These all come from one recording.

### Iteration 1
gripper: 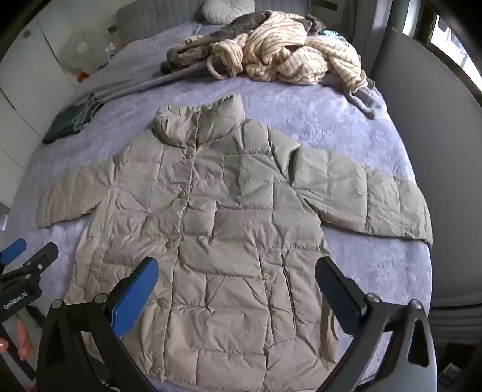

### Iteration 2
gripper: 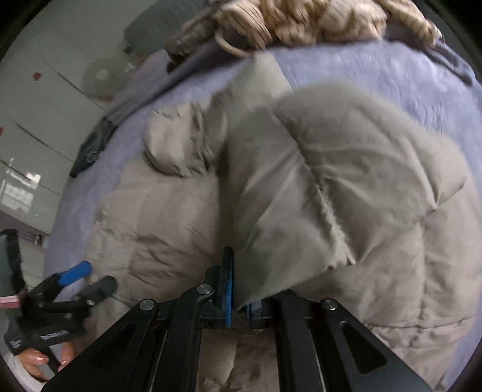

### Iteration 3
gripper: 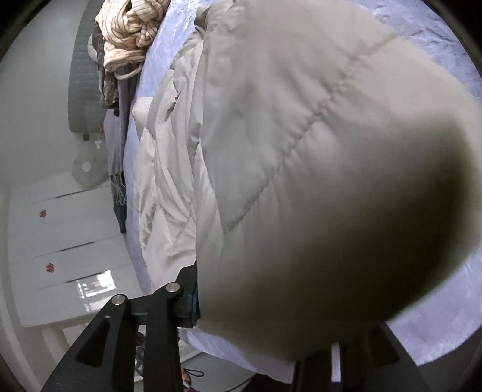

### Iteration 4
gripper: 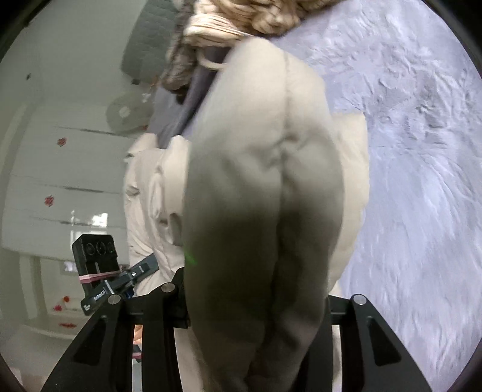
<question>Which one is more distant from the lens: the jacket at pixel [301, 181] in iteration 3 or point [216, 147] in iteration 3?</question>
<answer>Point [216, 147] in iteration 3</answer>
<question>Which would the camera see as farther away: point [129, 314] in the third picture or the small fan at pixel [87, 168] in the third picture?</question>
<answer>The small fan at pixel [87, 168] in the third picture</answer>
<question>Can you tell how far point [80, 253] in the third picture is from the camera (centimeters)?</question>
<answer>Approx. 148.0 cm</answer>
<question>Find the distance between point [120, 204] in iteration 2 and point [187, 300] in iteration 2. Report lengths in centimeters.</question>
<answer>Approx. 20.4 cm</answer>
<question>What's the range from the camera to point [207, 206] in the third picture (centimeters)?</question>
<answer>Approx. 8.6 cm</answer>
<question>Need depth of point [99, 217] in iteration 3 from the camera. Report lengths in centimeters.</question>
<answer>Approx. 182.9 cm</answer>
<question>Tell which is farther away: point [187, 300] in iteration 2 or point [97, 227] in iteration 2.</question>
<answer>Point [97, 227] in iteration 2</answer>
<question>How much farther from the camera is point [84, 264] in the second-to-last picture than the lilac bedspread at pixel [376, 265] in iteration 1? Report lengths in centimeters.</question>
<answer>117.4 cm</answer>
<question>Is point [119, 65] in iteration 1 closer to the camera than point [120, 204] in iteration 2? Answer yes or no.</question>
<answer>No</answer>
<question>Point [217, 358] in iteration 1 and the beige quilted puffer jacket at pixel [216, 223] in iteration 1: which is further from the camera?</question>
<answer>The beige quilted puffer jacket at pixel [216, 223] in iteration 1</answer>
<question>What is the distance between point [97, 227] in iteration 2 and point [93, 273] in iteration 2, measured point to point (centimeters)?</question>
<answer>Approx. 7.0 cm</answer>
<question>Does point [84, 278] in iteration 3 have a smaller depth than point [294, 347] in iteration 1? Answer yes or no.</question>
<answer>No</answer>
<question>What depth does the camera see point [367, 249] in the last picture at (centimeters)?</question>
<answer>Approx. 10.1 cm</answer>
